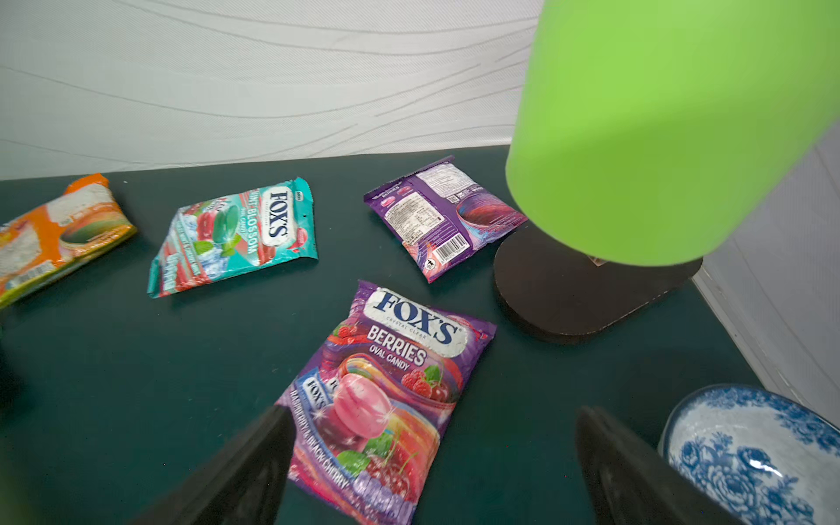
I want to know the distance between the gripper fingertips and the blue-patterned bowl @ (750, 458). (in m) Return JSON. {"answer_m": 0.232}
